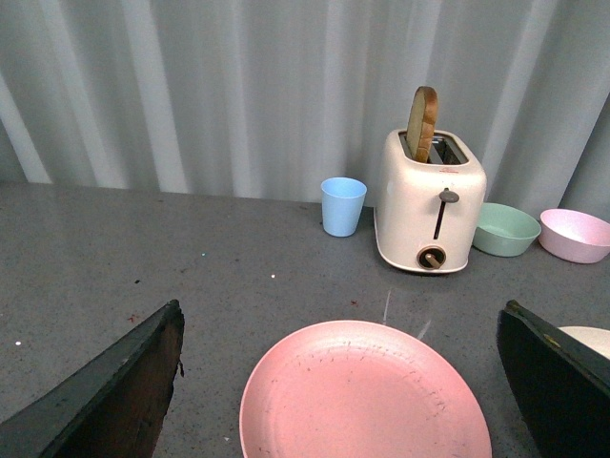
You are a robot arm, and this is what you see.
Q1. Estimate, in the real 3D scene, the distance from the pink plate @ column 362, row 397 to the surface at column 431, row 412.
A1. roughly 6.9 cm

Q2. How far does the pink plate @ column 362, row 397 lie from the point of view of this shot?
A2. roughly 39.6 cm

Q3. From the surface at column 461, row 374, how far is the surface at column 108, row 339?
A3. roughly 41.7 cm

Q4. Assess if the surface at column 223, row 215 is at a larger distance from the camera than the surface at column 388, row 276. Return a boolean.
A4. true

